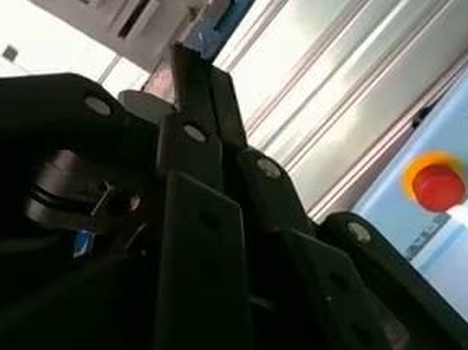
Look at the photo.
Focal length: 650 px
The real width of the red button is roughly 27 millimetres.
